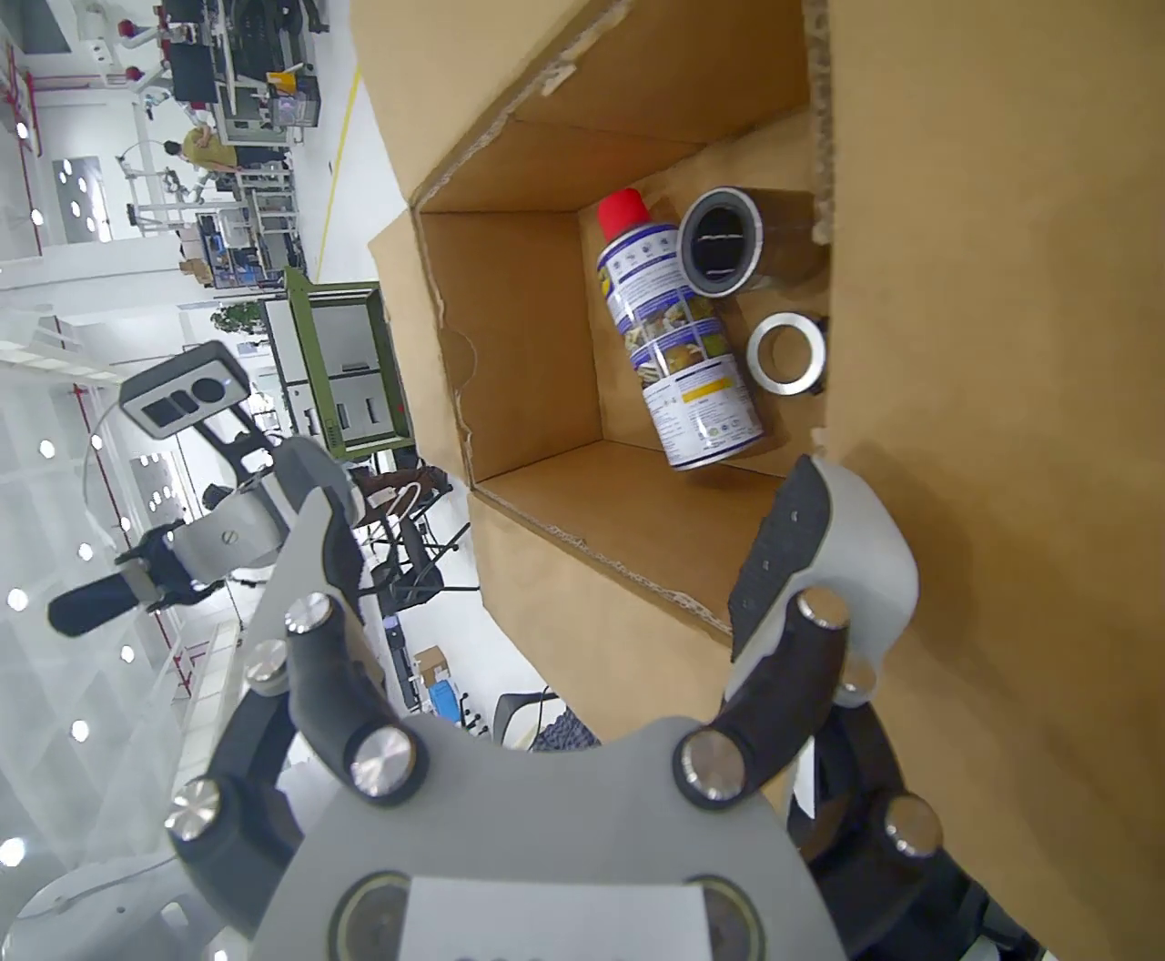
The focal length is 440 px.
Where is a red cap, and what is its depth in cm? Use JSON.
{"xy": [624, 214], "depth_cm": 27.1}
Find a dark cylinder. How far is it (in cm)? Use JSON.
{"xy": [719, 242], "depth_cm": 21.9}
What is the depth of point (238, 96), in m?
2.767
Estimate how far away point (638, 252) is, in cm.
26.3
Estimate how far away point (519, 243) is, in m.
0.368
